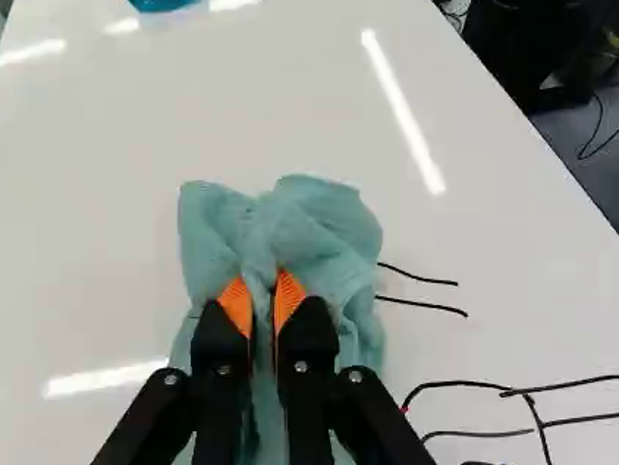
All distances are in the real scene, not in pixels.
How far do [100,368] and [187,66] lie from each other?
35.1cm

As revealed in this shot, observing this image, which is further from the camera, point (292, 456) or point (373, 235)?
point (373, 235)

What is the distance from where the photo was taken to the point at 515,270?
285 millimetres

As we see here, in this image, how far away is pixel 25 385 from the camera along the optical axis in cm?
24.0

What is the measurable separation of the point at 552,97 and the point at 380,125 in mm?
1377

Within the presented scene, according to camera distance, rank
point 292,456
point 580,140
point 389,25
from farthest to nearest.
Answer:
point 580,140 → point 389,25 → point 292,456

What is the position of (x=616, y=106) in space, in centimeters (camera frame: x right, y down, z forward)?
(111.9, -46.5, 141.8)

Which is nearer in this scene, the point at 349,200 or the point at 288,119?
the point at 349,200

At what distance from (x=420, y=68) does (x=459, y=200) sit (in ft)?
0.56

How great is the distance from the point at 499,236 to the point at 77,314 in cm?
34.7

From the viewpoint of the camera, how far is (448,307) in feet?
0.89

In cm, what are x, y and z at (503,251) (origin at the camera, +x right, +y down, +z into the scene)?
(14.8, 1.5, 29.3)

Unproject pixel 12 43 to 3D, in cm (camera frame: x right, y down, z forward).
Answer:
(-43.8, -28.1, 45.3)

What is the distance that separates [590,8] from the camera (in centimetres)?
72.0

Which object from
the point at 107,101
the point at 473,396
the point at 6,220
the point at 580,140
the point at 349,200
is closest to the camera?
the point at 349,200

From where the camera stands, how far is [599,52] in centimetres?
134.4

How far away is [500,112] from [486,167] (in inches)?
2.86

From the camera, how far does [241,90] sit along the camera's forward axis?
38.9 cm

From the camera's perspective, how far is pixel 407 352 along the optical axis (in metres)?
0.26

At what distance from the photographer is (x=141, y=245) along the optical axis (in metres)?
0.29

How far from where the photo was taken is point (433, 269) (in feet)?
0.94

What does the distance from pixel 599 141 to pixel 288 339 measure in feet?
5.29

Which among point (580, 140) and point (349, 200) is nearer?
point (349, 200)
